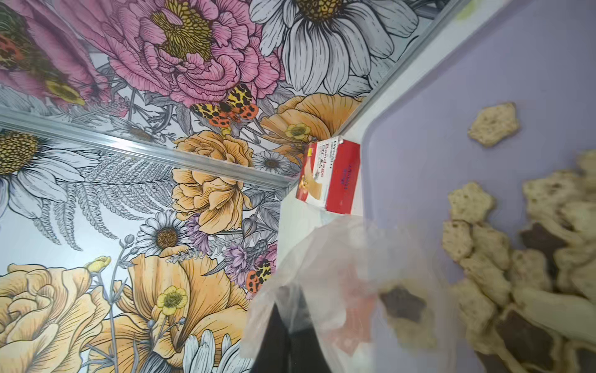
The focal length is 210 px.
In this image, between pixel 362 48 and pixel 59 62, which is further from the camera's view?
pixel 59 62

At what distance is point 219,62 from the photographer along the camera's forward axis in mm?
382

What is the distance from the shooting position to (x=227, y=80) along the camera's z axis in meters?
0.413

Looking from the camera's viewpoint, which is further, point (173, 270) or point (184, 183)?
point (184, 183)

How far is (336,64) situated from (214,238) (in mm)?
515

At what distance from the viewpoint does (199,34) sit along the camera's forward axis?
343 millimetres

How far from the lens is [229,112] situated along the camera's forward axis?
1.597 feet

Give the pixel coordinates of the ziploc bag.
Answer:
(338, 274)

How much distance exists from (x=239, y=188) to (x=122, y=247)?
0.327 metres

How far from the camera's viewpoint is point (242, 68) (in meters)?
0.391

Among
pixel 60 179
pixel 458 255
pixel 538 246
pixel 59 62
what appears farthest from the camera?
pixel 60 179

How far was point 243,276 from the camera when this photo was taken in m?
0.587

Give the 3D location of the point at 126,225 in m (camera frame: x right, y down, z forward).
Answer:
(-0.425, 0.109, 0.537)

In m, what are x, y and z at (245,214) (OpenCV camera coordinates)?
(-0.148, 0.099, 0.662)

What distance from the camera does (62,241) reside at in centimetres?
48.1

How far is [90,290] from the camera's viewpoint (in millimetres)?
467

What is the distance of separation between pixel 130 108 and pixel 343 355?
2.005ft

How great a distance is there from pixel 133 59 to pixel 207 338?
583 millimetres
